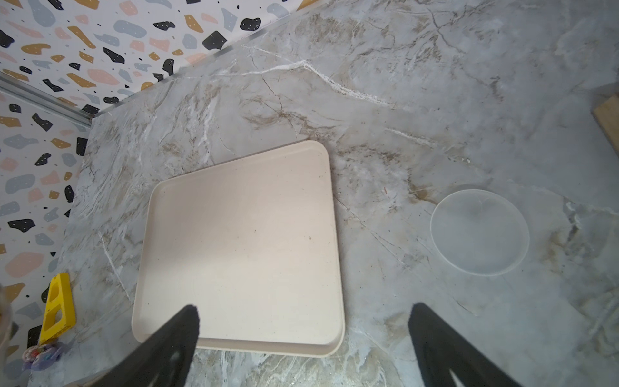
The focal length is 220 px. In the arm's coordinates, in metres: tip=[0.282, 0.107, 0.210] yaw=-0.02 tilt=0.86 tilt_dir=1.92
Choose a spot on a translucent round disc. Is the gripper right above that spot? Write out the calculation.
Translucent round disc: at (479, 233)
Spot straight below the gripper: (366, 287)
Offset right in the image ~ 0.122 m
Offset up in the image ~ 0.054 m
Image right, in the arm's axes = (cos(yaw), sin(yaw)) = (cos(-0.02), sin(-0.02)) = (1.000, -0.020)
Image up, in the arm's axes = (-sin(yaw), cos(yaw)) = (0.020, 1.000)
Move = offset right * image right + offset up * image up = 0.122 * (1.000, -0.020) + 0.054 * (0.020, 1.000) = (0.123, 0.052) m
Target = tip + move = (0.282, 0.107) + (0.123, 0.052) = (0.405, 0.159) m
Length of the move = sqrt(0.123**2 + 0.052**2) = 0.134 m
Lined up (within 0.02 m)? 0.134 >= 0.02, so no
